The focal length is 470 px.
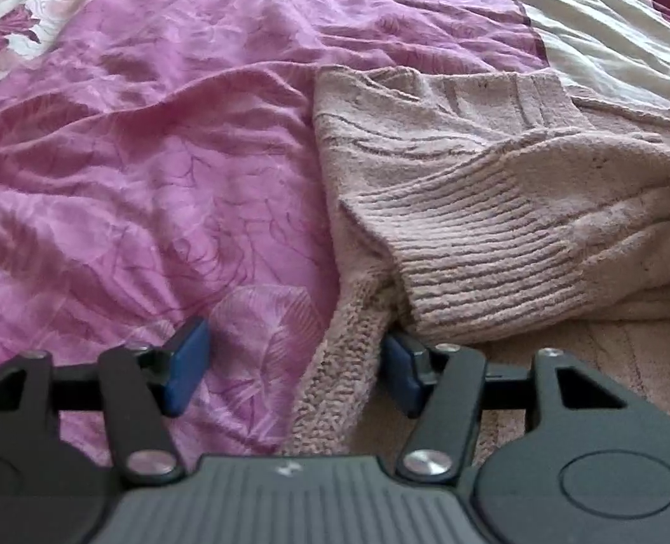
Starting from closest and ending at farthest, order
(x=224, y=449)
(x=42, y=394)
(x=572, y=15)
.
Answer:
(x=42, y=394) < (x=224, y=449) < (x=572, y=15)

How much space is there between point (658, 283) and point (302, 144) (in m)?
0.190

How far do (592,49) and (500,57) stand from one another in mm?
131

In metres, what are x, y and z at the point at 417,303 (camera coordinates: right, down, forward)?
(0.027, 0.010, 0.151)

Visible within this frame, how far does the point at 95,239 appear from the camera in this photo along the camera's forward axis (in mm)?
187

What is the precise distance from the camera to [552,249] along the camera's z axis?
171 millimetres

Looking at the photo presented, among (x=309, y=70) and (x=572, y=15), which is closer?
(x=309, y=70)

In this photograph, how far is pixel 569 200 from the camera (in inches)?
7.27

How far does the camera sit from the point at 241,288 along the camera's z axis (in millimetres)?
178

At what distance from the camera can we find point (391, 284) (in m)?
0.161

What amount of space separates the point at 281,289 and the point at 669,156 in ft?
0.630

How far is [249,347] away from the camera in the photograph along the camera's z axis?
6.36 inches

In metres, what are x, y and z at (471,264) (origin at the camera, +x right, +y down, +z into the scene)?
(0.048, -0.002, 0.162)

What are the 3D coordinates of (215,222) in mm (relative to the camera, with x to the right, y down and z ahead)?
(-52, -21, 200)

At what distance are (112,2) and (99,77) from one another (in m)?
0.149

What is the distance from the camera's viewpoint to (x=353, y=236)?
18.4 centimetres

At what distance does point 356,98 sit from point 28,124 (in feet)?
0.661

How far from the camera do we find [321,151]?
226 mm

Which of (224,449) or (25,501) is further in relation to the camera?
(224,449)

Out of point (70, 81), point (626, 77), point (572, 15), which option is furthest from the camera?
point (572, 15)

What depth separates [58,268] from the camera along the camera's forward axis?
17.5 centimetres

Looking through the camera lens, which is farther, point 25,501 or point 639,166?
point 639,166

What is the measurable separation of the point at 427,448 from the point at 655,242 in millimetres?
172
